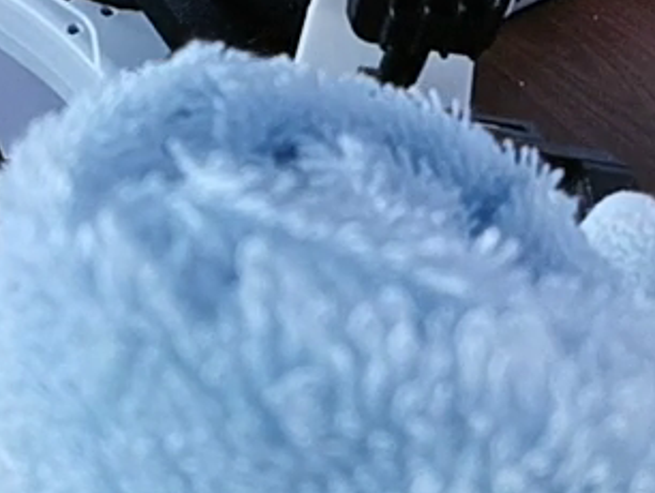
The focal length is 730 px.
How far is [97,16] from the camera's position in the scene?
0.303 m

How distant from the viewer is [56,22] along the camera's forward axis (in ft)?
0.984

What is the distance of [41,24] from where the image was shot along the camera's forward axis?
0.301 m

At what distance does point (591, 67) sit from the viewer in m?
0.544

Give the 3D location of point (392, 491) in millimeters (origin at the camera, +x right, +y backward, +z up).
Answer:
(6, -59, -21)

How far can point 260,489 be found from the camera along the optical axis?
0.193ft

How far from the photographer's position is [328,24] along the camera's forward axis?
0.622 ft

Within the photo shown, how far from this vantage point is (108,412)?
2.32 inches

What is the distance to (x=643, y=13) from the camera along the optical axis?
0.568 metres

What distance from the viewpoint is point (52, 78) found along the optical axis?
0.319m

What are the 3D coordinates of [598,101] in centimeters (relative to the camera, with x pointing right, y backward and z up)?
(20.3, -51.1, 10.7)
